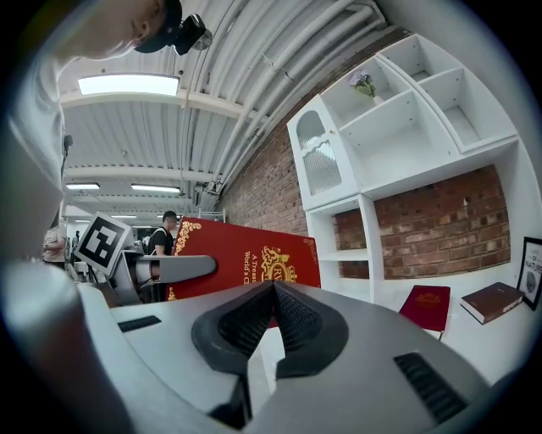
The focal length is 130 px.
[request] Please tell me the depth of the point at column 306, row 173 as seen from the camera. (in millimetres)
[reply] The point at column 306, row 173 sits about 664 millimetres away.
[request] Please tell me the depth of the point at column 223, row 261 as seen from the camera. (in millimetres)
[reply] The point at column 223, row 261 sits about 174 millimetres away.
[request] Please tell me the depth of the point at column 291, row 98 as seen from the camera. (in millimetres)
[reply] The point at column 291, row 98 sits about 1117 millimetres away.
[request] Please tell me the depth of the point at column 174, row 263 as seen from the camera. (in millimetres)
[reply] The point at column 174, row 263 sits about 128 millimetres away.
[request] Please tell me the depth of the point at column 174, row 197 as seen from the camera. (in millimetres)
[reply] The point at column 174, row 197 sits about 3620 millimetres away.
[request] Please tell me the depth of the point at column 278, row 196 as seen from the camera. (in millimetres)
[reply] The point at column 278, row 196 sits about 1395 millimetres away.
